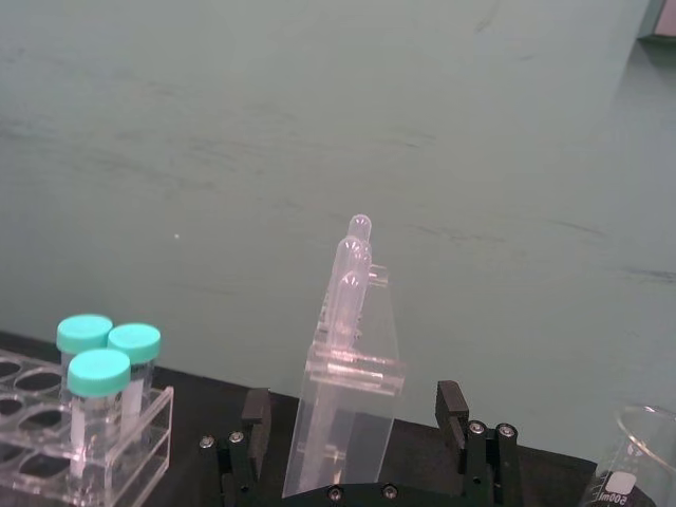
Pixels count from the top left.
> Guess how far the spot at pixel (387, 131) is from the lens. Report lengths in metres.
0.613m
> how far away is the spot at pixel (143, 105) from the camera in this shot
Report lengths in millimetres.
645mm
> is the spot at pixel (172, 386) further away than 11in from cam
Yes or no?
Yes
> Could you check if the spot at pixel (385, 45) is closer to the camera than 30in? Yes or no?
Yes
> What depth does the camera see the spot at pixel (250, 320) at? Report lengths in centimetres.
73.8cm
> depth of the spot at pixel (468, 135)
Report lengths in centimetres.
60.7cm
